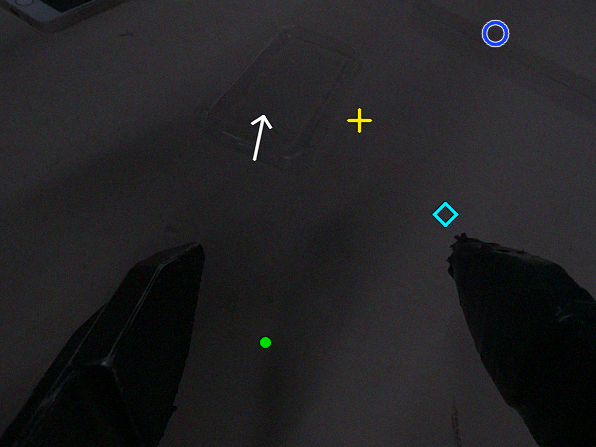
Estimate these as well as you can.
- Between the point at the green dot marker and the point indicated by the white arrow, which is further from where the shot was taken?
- The point indicated by the white arrow.
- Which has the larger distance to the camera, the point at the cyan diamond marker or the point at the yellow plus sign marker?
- The point at the yellow plus sign marker.
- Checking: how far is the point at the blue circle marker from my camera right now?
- 305mm.
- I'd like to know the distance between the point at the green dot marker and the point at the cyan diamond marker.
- 113mm.
